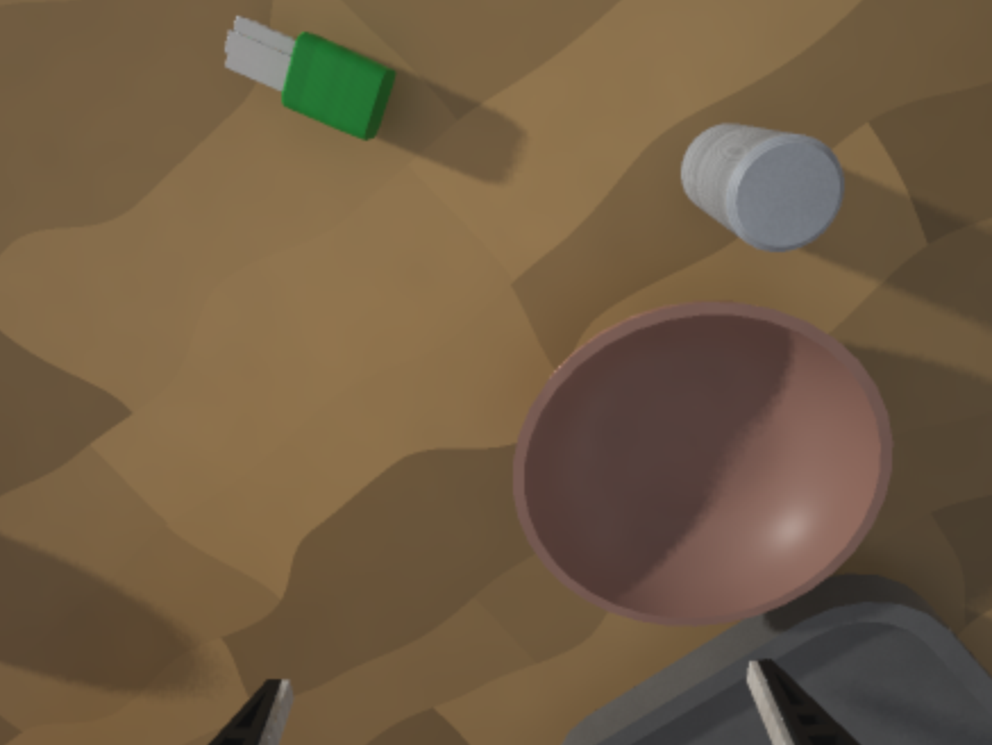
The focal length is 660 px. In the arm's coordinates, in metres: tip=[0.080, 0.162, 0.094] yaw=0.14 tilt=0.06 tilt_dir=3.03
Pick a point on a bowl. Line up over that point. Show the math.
Bowl: at (702, 464)
Spot straight below the gripper: (527, 497)
Offset right in the picture: about 0.052 m
Offset up in the picture: about 0.014 m
Picture right, in the arm's axes = (cos(yaw), sin(yaw)) = (cos(0.14), sin(0.14)) = (0.990, 0.140)
Picture up, in the arm's axes = (-sin(yaw), cos(yaw)) = (-0.140, 0.990)
Move = offset right * picture right + offset up * picture up = 0.052 * (0.990, 0.140) + 0.014 * (-0.140, 0.990) = (0.050, 0.021) m
Goal = tip + move = (0.080, 0.162) + (0.050, 0.021) = (0.130, 0.183) m
Length of the move = sqrt(0.050^2 + 0.021^2) = 0.054 m
Lined up before the move (within 0.02 m)? 0.054 >= 0.02, so no
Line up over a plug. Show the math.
Plug: at (314, 76)
Spot straight below the gripper: (527, 497)
Offset right in the picture: about -0.045 m
Offset up in the picture: about 0.124 m
Picture right, in the arm's axes = (cos(yaw), sin(yaw)) = (cos(0.14), sin(0.14)) = (0.990, 0.140)
Picture up, in the arm's axes = (-sin(yaw), cos(yaw)) = (-0.140, 0.990)
Move = offset right * picture right + offset up * picture up = -0.045 * (0.990, 0.140) + 0.124 * (-0.140, 0.990) = (-0.062, 0.116) m
Goal = tip + move = (0.080, 0.162) + (-0.062, 0.116) = (0.018, 0.278) m
Length of the move = sqrt((-0.062)^2 + 0.116^2) = 0.132 m
Lined up before the move (within 0.02 m)? 0.132 >= 0.02, so no
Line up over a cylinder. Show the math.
Cylinder: at (763, 185)
Spot straight below the gripper: (527, 497)
Offset right in the picture: about 0.047 m
Offset up in the picture: about 0.100 m
Picture right, in the arm's axes = (cos(yaw), sin(yaw)) = (cos(0.14), sin(0.14)) = (0.990, 0.140)
Picture up, in the arm's axes = (-sin(yaw), cos(yaw)) = (-0.140, 0.990)
Move = offset right * picture right + offset up * picture up = 0.047 * (0.990, 0.140) + 0.100 * (-0.140, 0.990) = (0.033, 0.106) m
Goal = tip + move = (0.080, 0.162) + (0.033, 0.106) = (0.113, 0.268) m
Length of the move = sqrt(0.033^2 + 0.106^2) = 0.111 m
Lined up before the move (within 0.02 m)? 0.111 >= 0.02, so no
